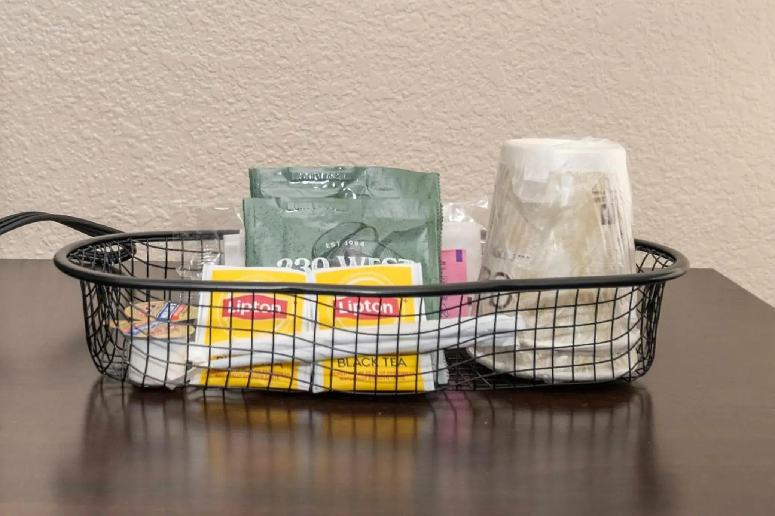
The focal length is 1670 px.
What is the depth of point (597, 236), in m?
0.878
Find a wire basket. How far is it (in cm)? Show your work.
Pixel: (355, 325)
Edge pixels: (86, 312), (656, 334)
Size in pixels = √((656 − 86)² + (334 − 312)²) = 570 px
Physical size ≈ 29.9 cm
Distance from the camera = focal length × physical size / size in pixels = 1670 × 29.9 / 570 = 87.6 cm
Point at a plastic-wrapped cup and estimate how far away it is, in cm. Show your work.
Pixel: (563, 242)
Edge pixels: (556, 140), (570, 379)
Size in pixels = √((570 − 556)² + (379 − 140)²) = 239 px
Physical size ≈ 12.6 cm
Distance from the camera = focal length × physical size / size in pixels = 1670 × 12.6 / 239 = 88.0 cm
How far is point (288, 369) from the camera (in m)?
0.870
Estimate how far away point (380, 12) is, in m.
1.165
